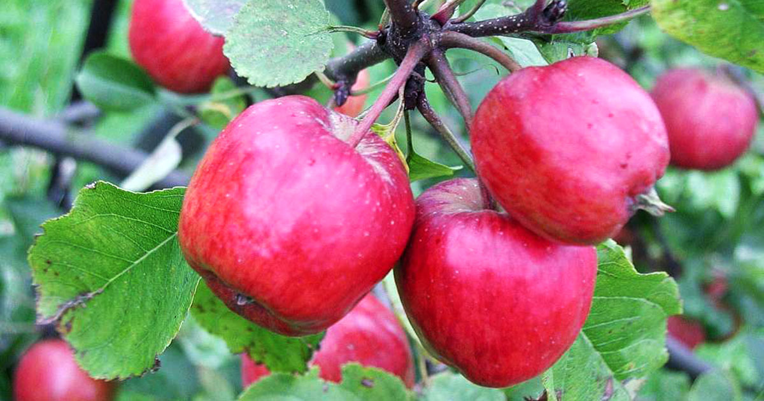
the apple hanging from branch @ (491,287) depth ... 38cm
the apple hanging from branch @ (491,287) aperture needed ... 6cm
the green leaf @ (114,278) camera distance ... 44cm
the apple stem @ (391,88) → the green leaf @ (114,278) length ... 12cm
